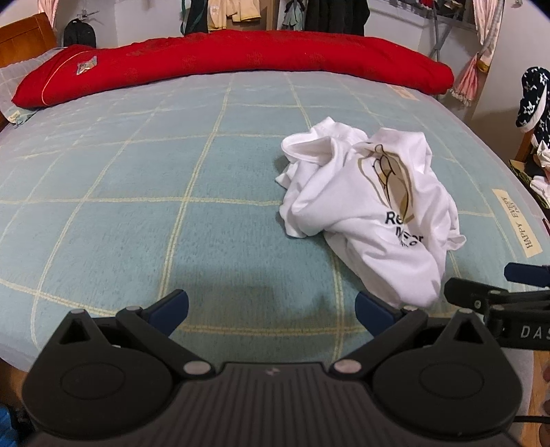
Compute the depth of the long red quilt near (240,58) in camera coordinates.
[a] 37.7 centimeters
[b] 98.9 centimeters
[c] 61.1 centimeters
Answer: c
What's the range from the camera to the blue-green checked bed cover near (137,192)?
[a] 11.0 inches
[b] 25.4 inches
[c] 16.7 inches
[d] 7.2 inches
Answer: a
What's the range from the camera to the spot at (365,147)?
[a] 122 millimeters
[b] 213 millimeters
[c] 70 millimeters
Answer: b
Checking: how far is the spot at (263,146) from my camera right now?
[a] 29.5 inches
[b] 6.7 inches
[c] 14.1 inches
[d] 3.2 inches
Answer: c
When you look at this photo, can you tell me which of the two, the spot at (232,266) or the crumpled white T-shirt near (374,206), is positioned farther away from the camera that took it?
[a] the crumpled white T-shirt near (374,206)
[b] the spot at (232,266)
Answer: b
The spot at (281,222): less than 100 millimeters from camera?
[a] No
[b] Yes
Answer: a
